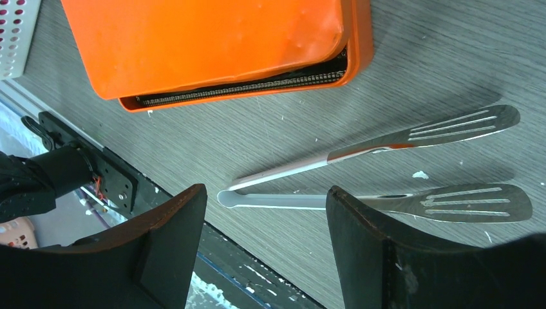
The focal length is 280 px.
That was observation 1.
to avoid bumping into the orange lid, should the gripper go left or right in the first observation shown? right
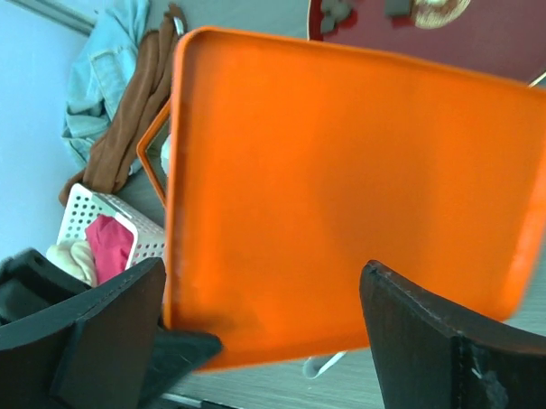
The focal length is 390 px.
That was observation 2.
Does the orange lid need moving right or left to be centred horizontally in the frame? left
